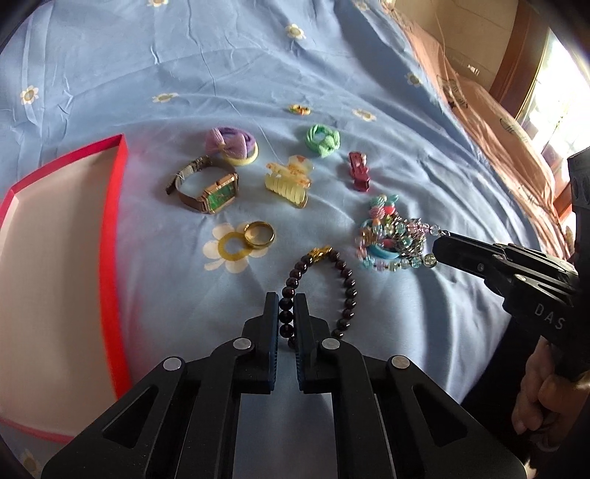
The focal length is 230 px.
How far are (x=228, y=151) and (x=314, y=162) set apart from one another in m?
0.087

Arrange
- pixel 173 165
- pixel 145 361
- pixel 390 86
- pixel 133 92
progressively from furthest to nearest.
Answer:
pixel 390 86 → pixel 133 92 → pixel 173 165 → pixel 145 361

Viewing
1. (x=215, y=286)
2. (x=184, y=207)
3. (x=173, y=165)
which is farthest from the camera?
(x=173, y=165)

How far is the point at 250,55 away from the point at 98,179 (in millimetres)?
370

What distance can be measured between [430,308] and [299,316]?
11.3 cm

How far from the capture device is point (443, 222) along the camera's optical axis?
195 millimetres

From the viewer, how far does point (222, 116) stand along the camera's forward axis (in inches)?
9.43

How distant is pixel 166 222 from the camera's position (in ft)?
0.536

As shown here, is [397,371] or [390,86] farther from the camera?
[390,86]

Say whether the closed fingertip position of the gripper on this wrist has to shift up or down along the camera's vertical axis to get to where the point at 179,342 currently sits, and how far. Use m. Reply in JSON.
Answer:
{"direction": "down", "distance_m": 0.023}

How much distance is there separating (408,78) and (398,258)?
20.99 inches

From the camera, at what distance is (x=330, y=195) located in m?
0.198

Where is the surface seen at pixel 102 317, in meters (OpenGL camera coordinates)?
(-0.100, -0.041, -0.090)

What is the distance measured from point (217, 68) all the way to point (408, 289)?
0.451m

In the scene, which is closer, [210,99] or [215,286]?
[215,286]

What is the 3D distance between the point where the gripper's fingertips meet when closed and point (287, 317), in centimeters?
1.1

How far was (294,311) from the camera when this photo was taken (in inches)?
4.12

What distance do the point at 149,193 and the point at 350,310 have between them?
19.1cm

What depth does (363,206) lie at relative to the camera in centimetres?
19.7

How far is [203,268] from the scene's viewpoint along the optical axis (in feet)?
0.479

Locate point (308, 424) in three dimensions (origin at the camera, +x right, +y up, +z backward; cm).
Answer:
(1.3, -9.5, -9.0)

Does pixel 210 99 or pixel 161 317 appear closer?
pixel 161 317

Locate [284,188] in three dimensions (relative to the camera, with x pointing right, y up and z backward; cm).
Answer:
(0.0, 4.4, -18.3)

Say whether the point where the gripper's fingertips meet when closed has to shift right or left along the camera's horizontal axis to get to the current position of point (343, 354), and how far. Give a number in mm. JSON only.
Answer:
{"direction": "right", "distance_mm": 21}

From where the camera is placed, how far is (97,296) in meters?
0.118

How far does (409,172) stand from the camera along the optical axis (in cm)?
24.2

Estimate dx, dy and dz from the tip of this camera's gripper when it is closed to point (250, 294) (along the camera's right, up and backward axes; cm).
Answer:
(-2.1, 0.2, -0.8)
